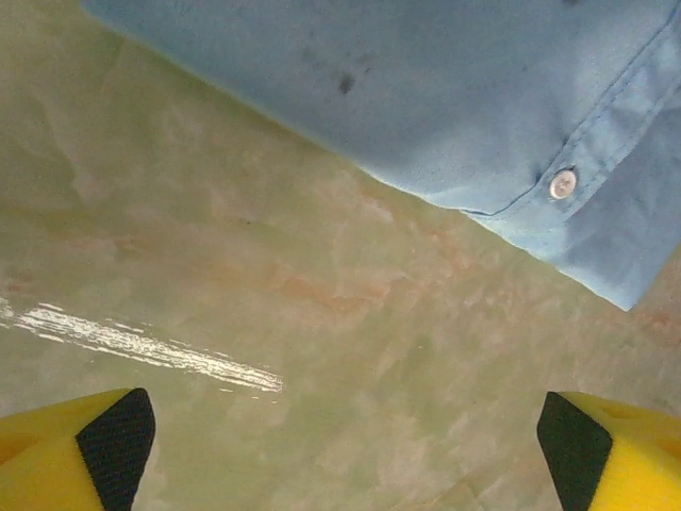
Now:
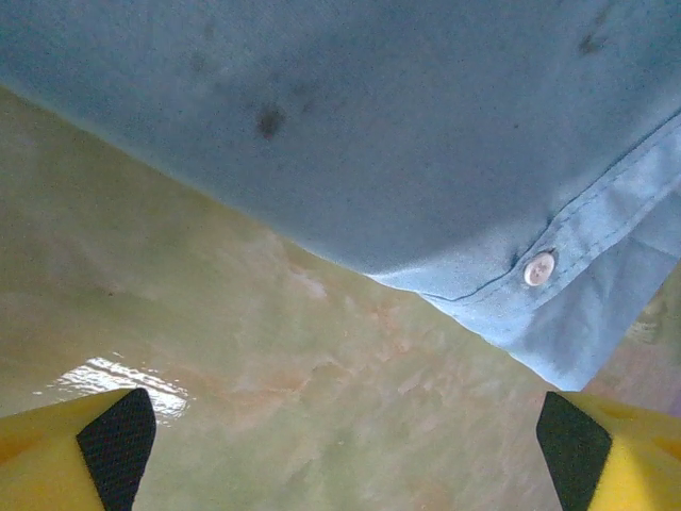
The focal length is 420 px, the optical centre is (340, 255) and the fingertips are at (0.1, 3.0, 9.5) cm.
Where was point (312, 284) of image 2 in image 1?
[382, 212]
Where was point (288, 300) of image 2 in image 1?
[366, 225]
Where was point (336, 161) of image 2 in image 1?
[390, 104]
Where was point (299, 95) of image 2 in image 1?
[363, 63]
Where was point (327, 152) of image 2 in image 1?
[383, 99]
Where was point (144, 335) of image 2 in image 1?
[270, 253]
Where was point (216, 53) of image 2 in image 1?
[314, 47]
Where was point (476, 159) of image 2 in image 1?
[493, 98]
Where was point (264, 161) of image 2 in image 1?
[343, 109]
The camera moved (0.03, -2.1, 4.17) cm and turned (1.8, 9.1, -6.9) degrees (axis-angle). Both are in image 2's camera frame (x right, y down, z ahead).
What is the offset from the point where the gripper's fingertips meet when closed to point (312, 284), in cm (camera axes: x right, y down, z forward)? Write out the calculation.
Match in image 1: (382, 212)
Lens distortion: small
Corrected for the turn = (382, 212) rotated by (-1.8, -9.1, 6.9) degrees = (319, 227)
Shift in y = 227 − 284 = -57 px
Pixels from centre = 227 − 255 = -28 px
Depth = (focal length × move down − pixels from centre × move ahead) ÷ shift = (420 × (-2.1) − (-28) × 4.17) ÷ (-57) = (-882 − (-116.76)) ÷ (-57) = -765.24 ÷ (-57) = 13.4 cm
Right of the camera = (x − centre x) × depth ÷ focal length = (312 − 340) × 13.4 ÷ 420 = -0.9 cm
Down from the camera = (y − centre y) × depth ÷ focal length = (284 − 255) × 13.4 ÷ 420 = 0.9 cm
From the fingertips = (right, down, depth) − fingertips = (-0.9, 0.9, 13.4) − (0.1, 3.0, 9.5) = (-1.0, -2.1, 3.9) cm
Would the fingertips close on that exact spot? no
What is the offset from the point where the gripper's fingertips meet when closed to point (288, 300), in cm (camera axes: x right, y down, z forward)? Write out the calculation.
Match in image 1: (366, 225)
Lens distortion: small
Corrected for the turn = (366, 225) rotated by (-1.8, -9.1, 6.9) degrees = (302, 237)
Shift in y = 237 − 300 = -63 px
Pixels from centre = 237 − 255 = -18 px
Depth = (focal length × move down − pixels from centre × move ahead) ÷ shift = (420 × (-2.1) − (-18) × 4.17) ÷ (-63) = (-882 − (-75.06)) ÷ (-63) = -806.94 ÷ (-63) = 12.8 cm
Right of the camera = (x − centre x) × depth ÷ focal length = (288 − 340) × 12.8 ÷ 420 = -1.6 cm
Down from the camera = (y − centre y) × depth ÷ focal length = (300 − 255) × 12.8 ÷ 420 = 1.4 cm
From the fingertips = (right, down, depth) − fingertips = (-1.6, 1.4, 12.8) − (0.1, 3.0, 9.5) = (-1.7, -1.6, 3.3) cm
Would the fingertips close on that exact spot? no
